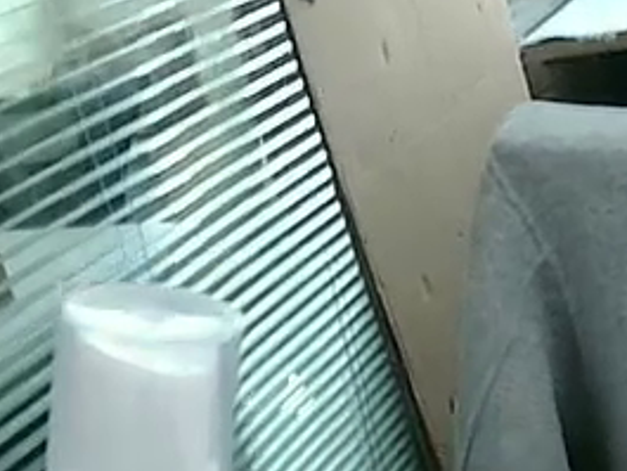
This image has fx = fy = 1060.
Could you estimate how much farther the spot at pixel (597, 1) is from the camera than the spot at pixel (540, 368)? I need it in m. Round it.
Answer:
About 1.4 m further away.
Could you estimate how much farther the spot at pixel (320, 84) is from the camera than the spot at pixel (531, 138)? I need it in m. Round it.
Answer:
About 0.7 m further away.
What's the z-distance of the spot at pixel (261, 10) from the camera? I need it in m. Round it.
Answer:
1.2 m from the camera.
